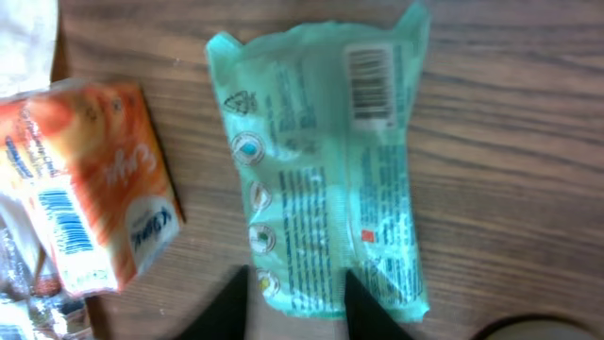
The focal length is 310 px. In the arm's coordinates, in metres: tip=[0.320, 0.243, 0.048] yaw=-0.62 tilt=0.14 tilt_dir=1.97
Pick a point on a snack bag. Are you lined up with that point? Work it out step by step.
Snack bag: at (315, 86)
Going straight down, the gripper lands at: (307, 234)
Gap right in the image ≈ 0.002 m
Gap up in the image ≈ 0.056 m
Image right, in the arm's axes = (cos(yaw), sin(yaw)) = (cos(-0.62), sin(-0.62)) = (0.814, -0.581)
Image up, in the arm's axes = (-sin(yaw), cos(yaw)) = (0.581, 0.814)
Move = gap right · image right + gap up · image up = 0.002 · (0.814, -0.581) + 0.056 · (0.581, 0.814) = (0.034, 0.044) m
Target = tip + move = (0.320, 0.243) + (0.034, 0.044) = (0.354, 0.287) m
Distance to move = √(0.034² + 0.044²) = 0.056 m
Lined up (within 0.02 m)? 0.056 ≥ 0.02, so no
